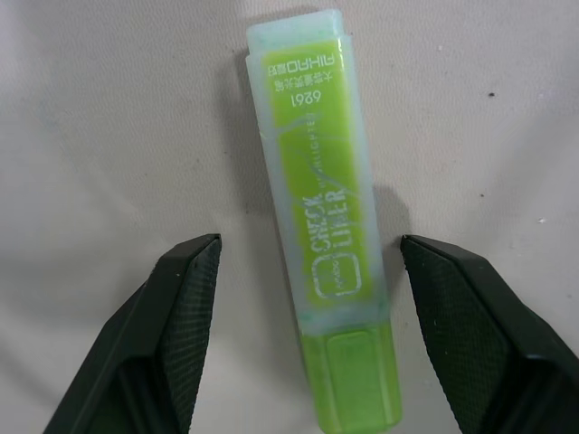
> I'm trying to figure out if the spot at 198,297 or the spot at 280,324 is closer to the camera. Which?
The spot at 198,297 is the nearer one.
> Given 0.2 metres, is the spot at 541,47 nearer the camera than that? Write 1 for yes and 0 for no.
1
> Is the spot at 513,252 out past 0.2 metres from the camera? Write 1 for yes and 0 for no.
0
